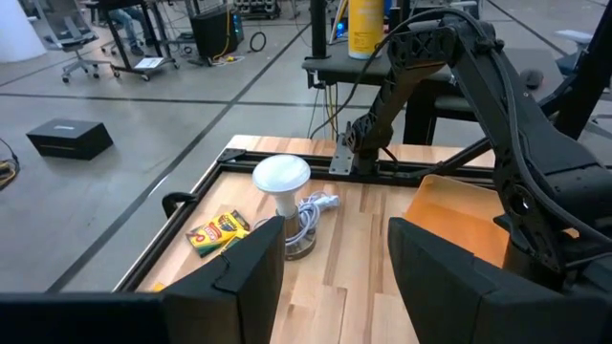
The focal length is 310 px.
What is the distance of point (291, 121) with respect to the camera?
2798mm

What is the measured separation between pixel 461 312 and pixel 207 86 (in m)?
3.89

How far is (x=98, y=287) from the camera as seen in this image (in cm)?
153.6

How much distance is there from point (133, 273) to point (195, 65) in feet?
13.90

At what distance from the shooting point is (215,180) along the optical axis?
77.1 cm

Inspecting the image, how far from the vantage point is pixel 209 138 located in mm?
2666

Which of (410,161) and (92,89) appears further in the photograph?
(92,89)

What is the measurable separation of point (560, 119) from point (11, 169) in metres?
3.36

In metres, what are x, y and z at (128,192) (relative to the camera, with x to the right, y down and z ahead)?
(-1.252, 0.123, 2.139)

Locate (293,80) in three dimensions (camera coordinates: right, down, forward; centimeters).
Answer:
(-18.1, -109.3, 359.3)

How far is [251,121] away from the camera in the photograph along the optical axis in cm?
284.7

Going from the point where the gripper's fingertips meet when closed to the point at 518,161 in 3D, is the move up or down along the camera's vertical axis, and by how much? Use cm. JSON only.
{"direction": "up", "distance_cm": 3.1}

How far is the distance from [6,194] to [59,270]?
3.563 feet

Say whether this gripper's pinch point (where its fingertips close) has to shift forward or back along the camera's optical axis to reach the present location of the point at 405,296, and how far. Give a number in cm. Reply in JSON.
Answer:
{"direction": "back", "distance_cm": 1.8}

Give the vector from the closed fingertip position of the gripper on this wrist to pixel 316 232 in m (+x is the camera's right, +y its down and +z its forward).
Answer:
(0.006, 0.095, 0.503)

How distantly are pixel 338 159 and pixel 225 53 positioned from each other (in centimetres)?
425.8

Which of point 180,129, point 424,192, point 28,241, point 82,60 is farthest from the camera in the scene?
point 82,60

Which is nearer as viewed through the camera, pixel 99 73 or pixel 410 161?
pixel 410 161

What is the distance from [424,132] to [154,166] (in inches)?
81.90

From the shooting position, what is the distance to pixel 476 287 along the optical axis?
0.199 ft

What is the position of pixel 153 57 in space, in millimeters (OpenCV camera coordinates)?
(-2126, -1605, 4209)

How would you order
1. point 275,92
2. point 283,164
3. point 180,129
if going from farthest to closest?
point 275,92 > point 180,129 > point 283,164

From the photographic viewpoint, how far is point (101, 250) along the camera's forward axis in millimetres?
1724

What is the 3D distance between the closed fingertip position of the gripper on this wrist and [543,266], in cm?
25.6

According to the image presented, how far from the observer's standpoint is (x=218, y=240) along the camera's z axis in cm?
60.0

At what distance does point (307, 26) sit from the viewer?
551.9 cm

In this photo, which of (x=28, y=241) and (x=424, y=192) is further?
(x=28, y=241)
